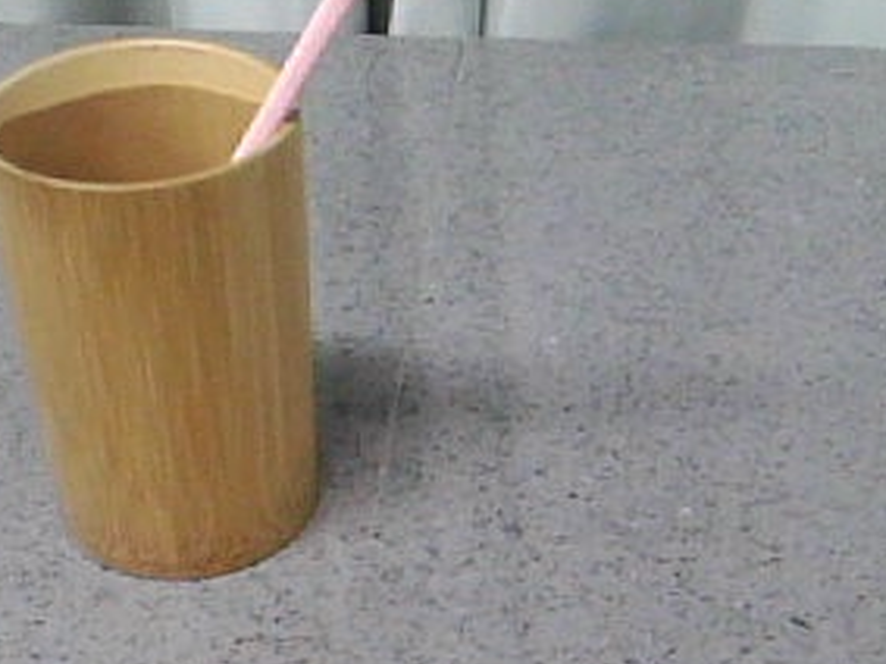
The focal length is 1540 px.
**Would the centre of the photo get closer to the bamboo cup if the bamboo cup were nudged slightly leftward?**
no

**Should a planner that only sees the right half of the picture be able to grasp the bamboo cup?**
no

